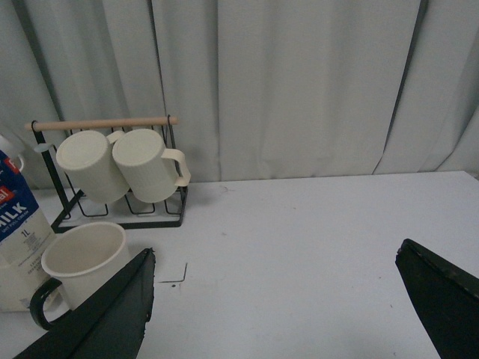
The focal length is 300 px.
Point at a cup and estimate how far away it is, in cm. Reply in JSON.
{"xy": [144, 160], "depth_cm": 42.1}
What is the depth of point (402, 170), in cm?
66.0
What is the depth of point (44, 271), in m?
0.355
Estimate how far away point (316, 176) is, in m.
0.652
